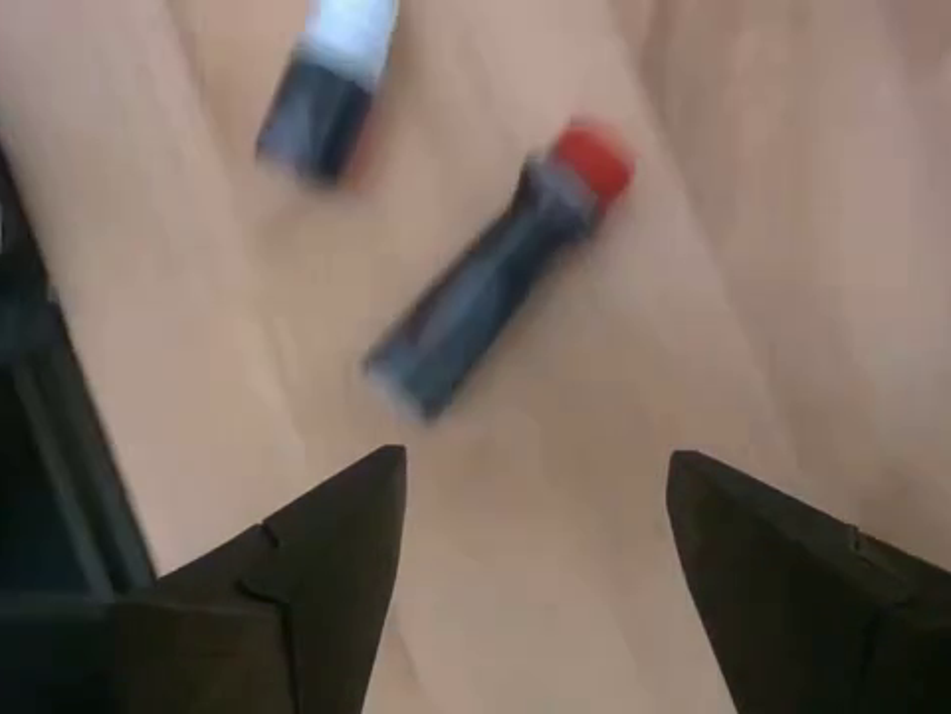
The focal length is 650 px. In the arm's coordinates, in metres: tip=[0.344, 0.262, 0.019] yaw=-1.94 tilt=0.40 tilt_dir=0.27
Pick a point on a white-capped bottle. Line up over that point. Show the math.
White-capped bottle: at (323, 90)
Spot straight below the gripper: (574, 441)
Gap right in the image ≈ -0.048 m
Gap up in the image ≈ 0.071 m
Image right, in the arm's axes = (cos(yaw), sin(yaw)) = (cos(-1.94), sin(-1.94)) = (-0.361, -0.933)
Image up, in the arm's axes = (-sin(yaw), cos(yaw)) = (0.933, -0.361)
Move = gap right × image right + gap up × image up = -0.048 × (-0.361, -0.933) + 0.071 × (0.933, -0.361) = (0.084, 0.019) m
New position = tip + move = (0.344, 0.262) + (0.084, 0.019) = (0.428, 0.281) m
Distance to move = √(0.084² + 0.019²) = 0.086 m
Lined up to begin with (within 0.02 m)? 0.086 ≥ 0.02, so no
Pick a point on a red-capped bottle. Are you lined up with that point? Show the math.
Red-capped bottle: at (494, 276)
Spot straight below the gripper: (574, 441)
Gap right in the image ≈ -0.013 m
Gap up in the image ≈ 0.035 m
Image right, in the arm's axes = (cos(yaw), sin(yaw)) = (cos(-1.94), sin(-1.94)) = (-0.361, -0.933)
Image up, in the arm's axes = (-sin(yaw), cos(yaw)) = (0.933, -0.361)
Move = gap right × image right + gap up × image up = -0.013 × (-0.361, -0.933) + 0.035 × (0.933, -0.361) = (0.037, -0.001) m
New position = tip + move = (0.344, 0.262) + (0.037, -0.001) = (0.381, 0.261) m
Distance to move = √(0.037² + (-0.001)²) = 0.037 m
Lined up (within 0.02 m)? 0.037 ≥ 0.02, so no
